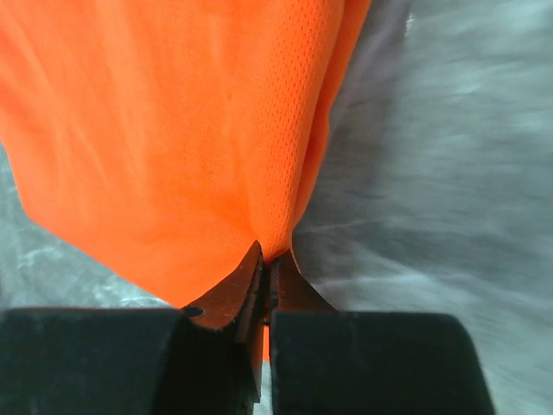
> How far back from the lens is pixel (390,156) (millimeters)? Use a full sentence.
Pixel (390,156) sits 128 millimeters from the camera.
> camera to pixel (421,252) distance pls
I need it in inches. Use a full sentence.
The camera sees pixel (421,252) at a depth of 5.4 inches.
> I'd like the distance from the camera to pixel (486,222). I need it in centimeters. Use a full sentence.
Along the camera's viewing axis, pixel (486,222) is 12.0 centimeters out.
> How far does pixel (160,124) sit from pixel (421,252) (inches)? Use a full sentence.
The Euclidean distance from pixel (421,252) to pixel (160,124) measures 5.3 inches.
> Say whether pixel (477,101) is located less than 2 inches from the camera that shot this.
no
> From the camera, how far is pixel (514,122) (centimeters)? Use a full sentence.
The range from the camera to pixel (514,122) is 10.3 centimeters.
